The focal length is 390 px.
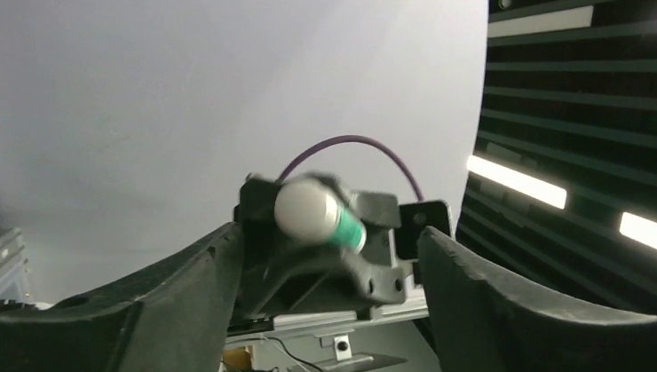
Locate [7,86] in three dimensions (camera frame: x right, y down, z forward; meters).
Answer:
(-0.552, -0.171, 0.659)

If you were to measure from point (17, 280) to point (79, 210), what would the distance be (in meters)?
0.169

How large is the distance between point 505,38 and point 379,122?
216.7 centimetres

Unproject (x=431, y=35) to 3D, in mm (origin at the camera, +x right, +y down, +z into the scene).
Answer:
(214, -312, 784)

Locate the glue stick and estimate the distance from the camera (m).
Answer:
(316,211), 0.139 m

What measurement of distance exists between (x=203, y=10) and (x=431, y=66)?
46.1 centimetres

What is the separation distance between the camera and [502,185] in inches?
105.40

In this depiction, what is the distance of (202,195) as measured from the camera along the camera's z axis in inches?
30.86

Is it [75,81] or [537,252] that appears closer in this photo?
[75,81]

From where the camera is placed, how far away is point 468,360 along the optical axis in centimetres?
9.2

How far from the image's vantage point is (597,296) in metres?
1.991

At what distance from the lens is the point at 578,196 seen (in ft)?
6.797

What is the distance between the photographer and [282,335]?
2.976ft

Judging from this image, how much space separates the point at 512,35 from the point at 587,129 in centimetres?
81.3

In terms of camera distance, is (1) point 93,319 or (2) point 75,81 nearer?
(1) point 93,319

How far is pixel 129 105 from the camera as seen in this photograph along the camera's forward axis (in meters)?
0.709

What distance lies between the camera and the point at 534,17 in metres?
2.240

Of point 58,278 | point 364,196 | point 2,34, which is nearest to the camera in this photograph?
point 364,196
